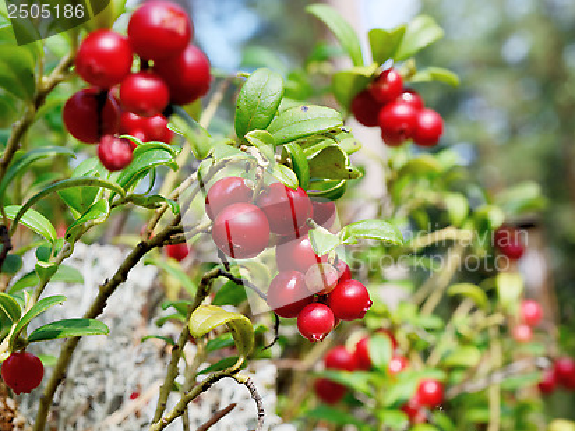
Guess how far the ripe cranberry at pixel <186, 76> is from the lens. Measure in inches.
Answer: The depth is 4.3 inches.
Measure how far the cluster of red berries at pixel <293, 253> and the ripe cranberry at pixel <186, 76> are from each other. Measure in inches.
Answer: roughly 1.2 inches
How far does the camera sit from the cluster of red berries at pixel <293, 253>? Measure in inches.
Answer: I'd estimate 4.8 inches.
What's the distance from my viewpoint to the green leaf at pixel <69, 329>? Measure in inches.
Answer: 4.9 inches from the camera.
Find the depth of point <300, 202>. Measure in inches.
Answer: Approximately 4.7 inches.
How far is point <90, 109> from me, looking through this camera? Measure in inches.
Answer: About 4.4 inches.
